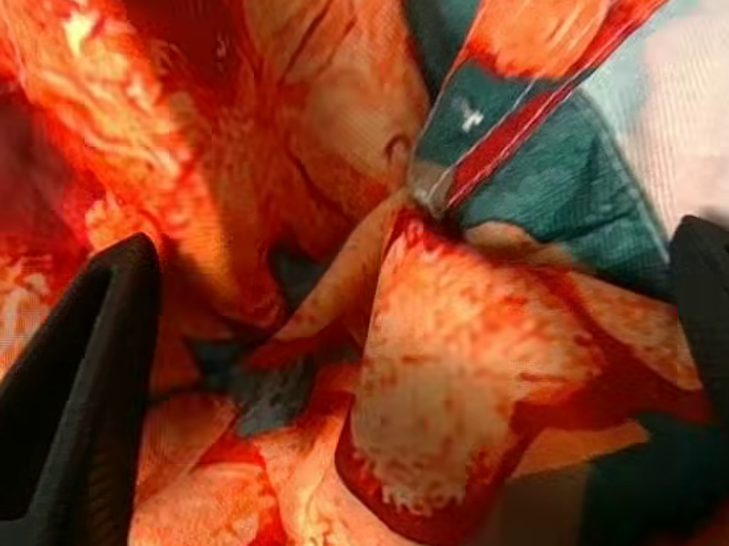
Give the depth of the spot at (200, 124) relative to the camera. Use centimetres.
12.5 centimetres or so.
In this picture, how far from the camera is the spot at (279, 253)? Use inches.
5.5 inches or so.
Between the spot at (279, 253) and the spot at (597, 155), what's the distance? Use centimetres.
Roughly 5.2 centimetres.
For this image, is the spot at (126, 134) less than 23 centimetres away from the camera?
Yep.
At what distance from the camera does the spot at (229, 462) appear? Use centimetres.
Roughly 13.7 centimetres from the viewpoint.
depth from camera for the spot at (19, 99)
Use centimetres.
Approximately 13.4 centimetres.
